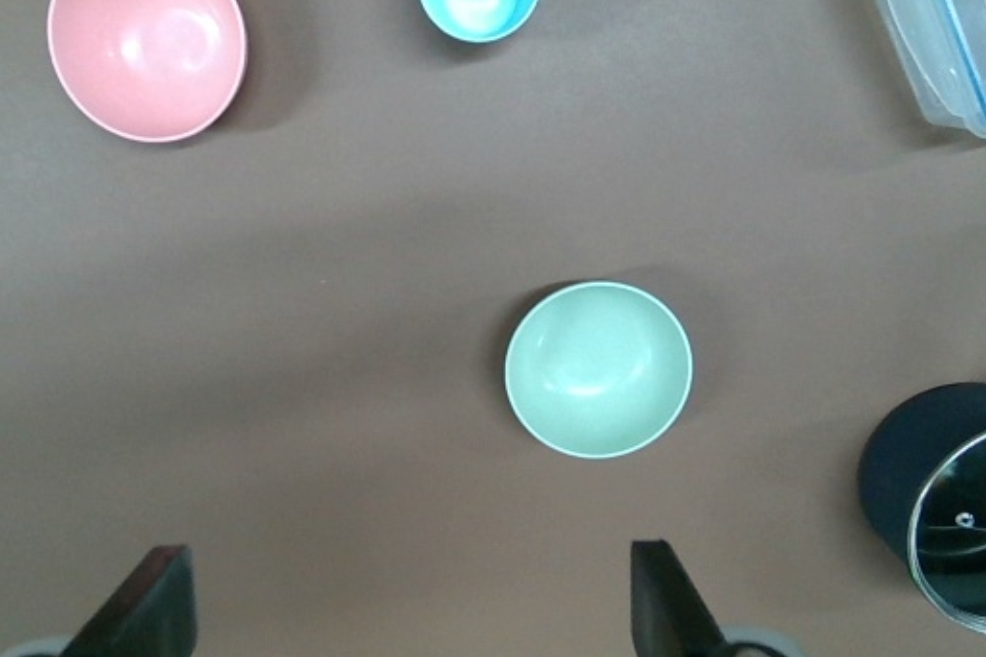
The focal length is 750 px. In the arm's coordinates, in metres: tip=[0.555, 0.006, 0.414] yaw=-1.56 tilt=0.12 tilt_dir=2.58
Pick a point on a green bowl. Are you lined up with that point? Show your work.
Green bowl: pixel (598, 356)
Spot straight below the gripper: (479, 242)
Error right in the picture ~ 0.093 m
Error up in the picture ~ -0.091 m
Picture right, in the arm's axes = (cos(yaw), sin(yaw)) = (cos(-1.56), sin(-1.56)) = (0.011, -1.000)
Picture up, in the arm's axes = (-sin(yaw), cos(yaw)) = (1.000, 0.011)
Move = error right * picture right + error up * picture up = 0.093 * (0.011, -1.000) + (-0.091) * (1.000, 0.011) = (-0.090, -0.094) m
New position = tip + move = (0.555, 0.006) + (-0.090, -0.094) = (0.465, -0.088) m
Length of the move = sqrt((-0.090)**2 + (-0.094)**2) = 0.130 m
Lined up (within 0.02 m)? 0.130 >= 0.02, so no
